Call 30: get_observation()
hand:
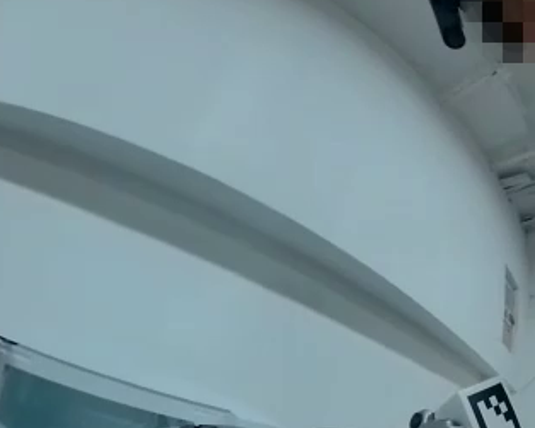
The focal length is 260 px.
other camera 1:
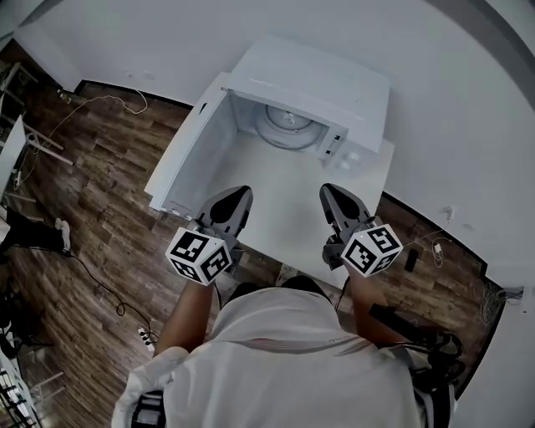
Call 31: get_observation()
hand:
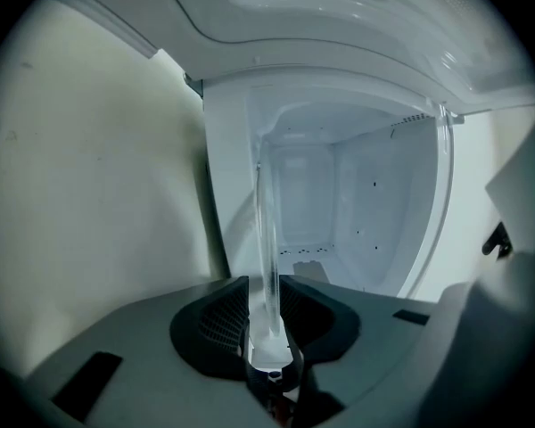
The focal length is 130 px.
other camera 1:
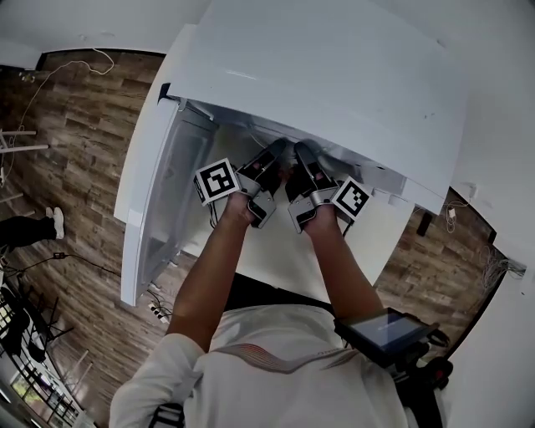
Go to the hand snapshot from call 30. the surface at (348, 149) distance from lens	960 mm
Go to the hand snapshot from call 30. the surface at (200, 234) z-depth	745 mm
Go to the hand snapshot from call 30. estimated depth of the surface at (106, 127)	577 mm
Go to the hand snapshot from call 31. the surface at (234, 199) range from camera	107 mm
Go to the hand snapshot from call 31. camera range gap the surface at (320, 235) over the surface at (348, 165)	119 mm
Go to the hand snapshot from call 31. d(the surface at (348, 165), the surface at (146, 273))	309 mm
